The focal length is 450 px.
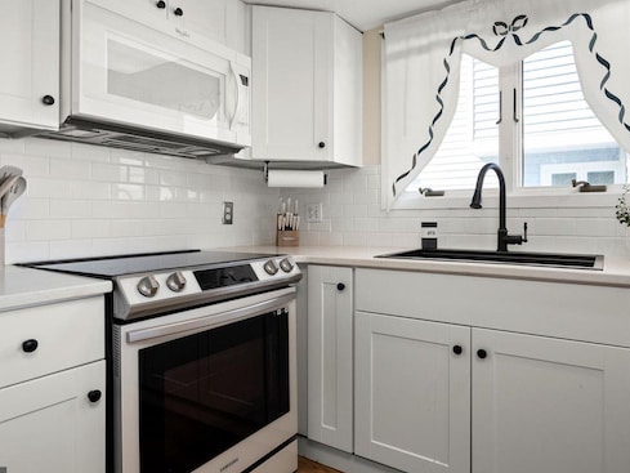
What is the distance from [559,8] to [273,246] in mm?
1904

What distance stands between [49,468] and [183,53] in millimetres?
1467

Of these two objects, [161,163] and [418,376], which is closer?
[418,376]

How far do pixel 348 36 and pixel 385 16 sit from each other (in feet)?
0.76

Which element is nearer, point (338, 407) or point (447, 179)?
point (338, 407)

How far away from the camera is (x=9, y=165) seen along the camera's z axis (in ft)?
5.48

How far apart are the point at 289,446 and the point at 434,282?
3.10 ft

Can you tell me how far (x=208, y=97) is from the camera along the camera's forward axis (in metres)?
1.92

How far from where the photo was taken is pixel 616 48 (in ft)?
6.17

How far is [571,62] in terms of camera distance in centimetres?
203

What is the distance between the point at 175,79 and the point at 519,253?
1.71 meters

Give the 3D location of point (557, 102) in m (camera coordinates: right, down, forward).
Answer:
(1.16, -0.64, 2.08)

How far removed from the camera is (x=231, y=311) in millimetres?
1647

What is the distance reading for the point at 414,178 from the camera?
2.43m

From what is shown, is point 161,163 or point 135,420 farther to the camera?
point 161,163

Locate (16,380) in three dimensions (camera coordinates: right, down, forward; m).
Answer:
(-0.74, 0.35, 1.14)

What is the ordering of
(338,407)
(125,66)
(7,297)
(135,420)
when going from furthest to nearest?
(338,407), (125,66), (135,420), (7,297)

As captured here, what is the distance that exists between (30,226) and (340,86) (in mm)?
1612

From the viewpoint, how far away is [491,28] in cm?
218

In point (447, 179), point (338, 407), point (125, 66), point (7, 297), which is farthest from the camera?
point (447, 179)

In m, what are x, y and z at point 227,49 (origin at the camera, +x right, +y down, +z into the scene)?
(-0.38, -0.82, 1.95)

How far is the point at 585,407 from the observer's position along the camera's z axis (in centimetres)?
145

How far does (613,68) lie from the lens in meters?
1.89
